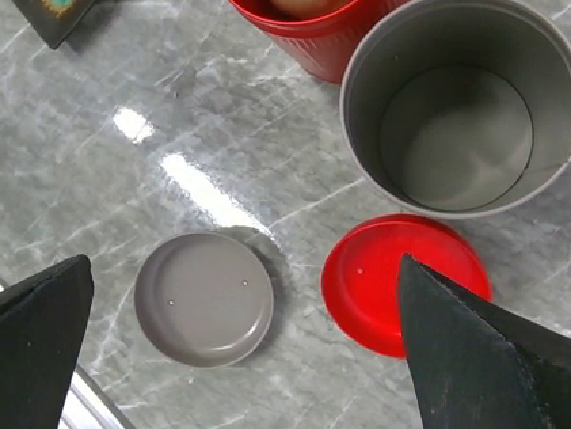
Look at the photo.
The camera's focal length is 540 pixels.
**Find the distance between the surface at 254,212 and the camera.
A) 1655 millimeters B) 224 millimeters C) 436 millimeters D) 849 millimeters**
C

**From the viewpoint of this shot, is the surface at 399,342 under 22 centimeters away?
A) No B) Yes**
A

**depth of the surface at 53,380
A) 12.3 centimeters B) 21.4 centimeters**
A

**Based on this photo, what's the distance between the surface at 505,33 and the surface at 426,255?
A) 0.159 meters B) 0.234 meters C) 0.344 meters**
A

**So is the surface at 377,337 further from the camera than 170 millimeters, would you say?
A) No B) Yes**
B

